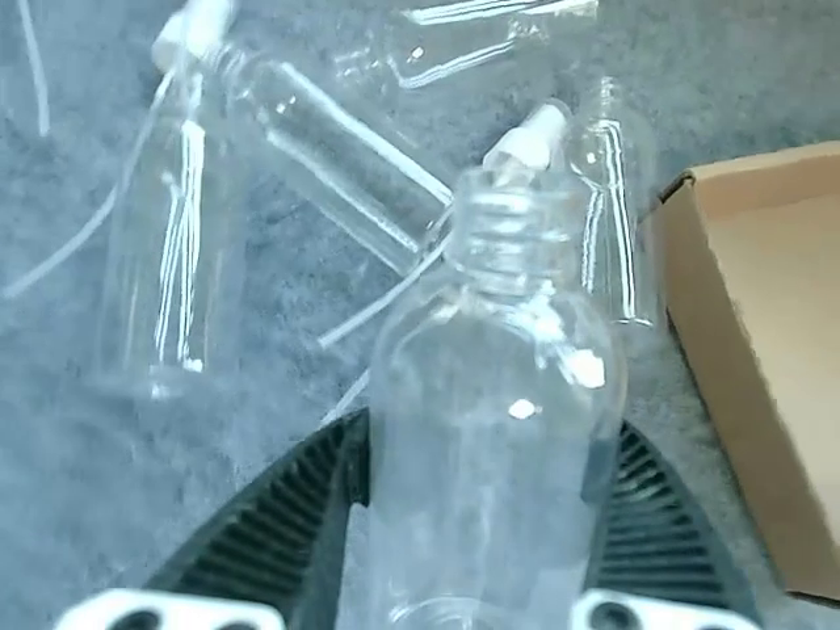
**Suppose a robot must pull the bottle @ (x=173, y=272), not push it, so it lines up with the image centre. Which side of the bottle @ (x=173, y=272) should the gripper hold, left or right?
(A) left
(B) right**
B

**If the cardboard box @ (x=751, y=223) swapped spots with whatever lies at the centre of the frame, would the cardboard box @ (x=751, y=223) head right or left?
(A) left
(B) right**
A

